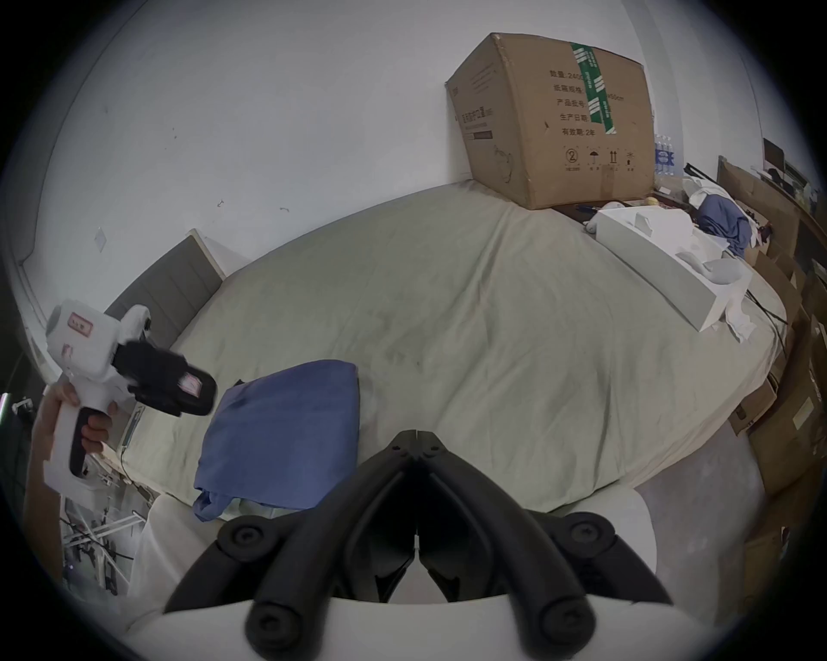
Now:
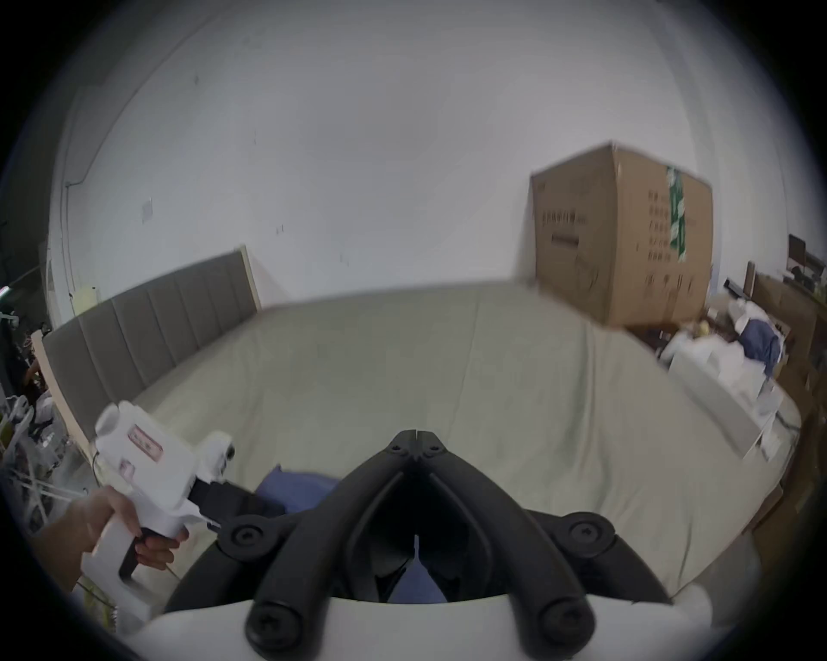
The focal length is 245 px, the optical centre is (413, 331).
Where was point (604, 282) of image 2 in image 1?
[518, 165]
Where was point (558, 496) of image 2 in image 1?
[431, 355]
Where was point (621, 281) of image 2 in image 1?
[534, 160]
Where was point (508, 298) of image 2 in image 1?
[436, 202]
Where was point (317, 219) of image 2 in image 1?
[250, 181]
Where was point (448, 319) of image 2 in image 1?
[373, 233]
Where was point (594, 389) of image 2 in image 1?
[494, 261]
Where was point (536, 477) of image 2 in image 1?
[414, 342]
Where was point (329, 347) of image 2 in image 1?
[274, 286]
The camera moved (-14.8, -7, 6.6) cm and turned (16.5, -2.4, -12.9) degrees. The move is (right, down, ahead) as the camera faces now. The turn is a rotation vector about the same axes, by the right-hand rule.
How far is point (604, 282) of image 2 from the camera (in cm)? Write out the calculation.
In image 1: (518, 165)
Lens distortion: too large to triangulate
Depth by eye ≈ 53.8 cm
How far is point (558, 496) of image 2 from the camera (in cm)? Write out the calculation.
In image 1: (431, 355)
Lens distortion: too large to triangulate
Depth by eye ≈ 20.7 cm
